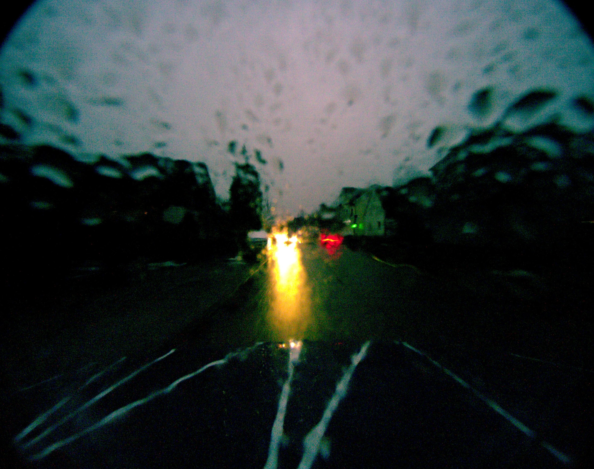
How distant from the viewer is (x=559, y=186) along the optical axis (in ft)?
43.1

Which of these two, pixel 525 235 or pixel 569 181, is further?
pixel 525 235

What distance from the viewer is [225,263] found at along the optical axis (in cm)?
1092

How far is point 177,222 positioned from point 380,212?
31666mm

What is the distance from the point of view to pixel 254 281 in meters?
7.70

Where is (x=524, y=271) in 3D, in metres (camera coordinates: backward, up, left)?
(-7.62, -1.27, -8.28)

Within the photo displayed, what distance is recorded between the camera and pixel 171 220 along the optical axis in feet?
46.5

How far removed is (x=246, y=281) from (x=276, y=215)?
15739 mm

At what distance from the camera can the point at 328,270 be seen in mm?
9183

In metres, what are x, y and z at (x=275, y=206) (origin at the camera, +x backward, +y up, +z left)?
(-23.12, 3.40, 2.47)

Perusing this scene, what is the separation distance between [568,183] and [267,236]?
65.1ft

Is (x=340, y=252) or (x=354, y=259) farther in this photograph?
(x=340, y=252)

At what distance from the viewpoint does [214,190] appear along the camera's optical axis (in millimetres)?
21394

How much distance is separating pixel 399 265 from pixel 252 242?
1015 cm

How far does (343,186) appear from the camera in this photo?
52.5 meters

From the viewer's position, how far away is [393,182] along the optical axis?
18287mm

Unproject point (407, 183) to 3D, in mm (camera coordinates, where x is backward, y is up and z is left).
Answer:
(-17731, 4567, -9324)

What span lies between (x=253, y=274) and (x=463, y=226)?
20286 mm

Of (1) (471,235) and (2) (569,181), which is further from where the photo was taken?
(1) (471,235)

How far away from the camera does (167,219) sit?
13.8m

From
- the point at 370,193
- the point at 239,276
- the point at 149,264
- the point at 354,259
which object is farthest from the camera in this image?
the point at 370,193

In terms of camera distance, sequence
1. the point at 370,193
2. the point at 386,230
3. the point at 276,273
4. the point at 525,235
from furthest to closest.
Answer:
the point at 370,193 > the point at 386,230 > the point at 525,235 > the point at 276,273

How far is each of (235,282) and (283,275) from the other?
223 centimetres
